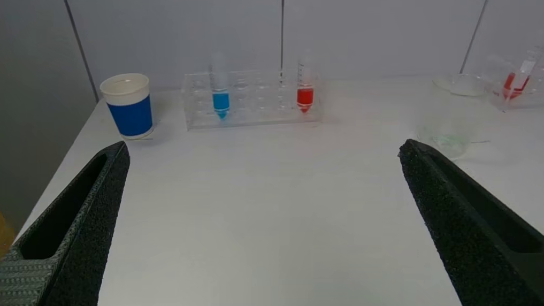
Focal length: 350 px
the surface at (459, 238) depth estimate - 3.6in
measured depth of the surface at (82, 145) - 22.4in
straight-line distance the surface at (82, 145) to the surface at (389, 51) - 24.9in
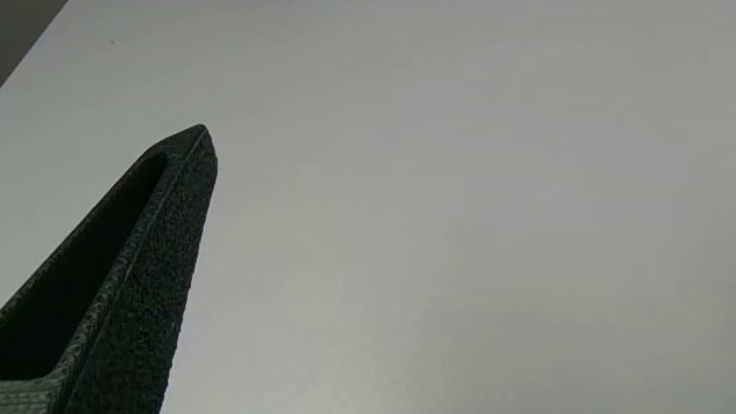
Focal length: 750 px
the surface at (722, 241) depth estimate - 10.3in
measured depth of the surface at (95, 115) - 16.2in
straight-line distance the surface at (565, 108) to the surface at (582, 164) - 1.5in
